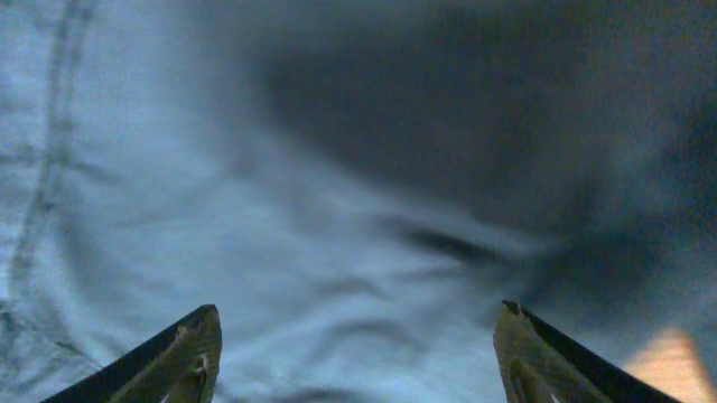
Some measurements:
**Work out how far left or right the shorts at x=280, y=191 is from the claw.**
Left 31 millimeters

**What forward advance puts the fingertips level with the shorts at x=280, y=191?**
65 millimeters

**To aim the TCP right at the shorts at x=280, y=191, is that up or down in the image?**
Up

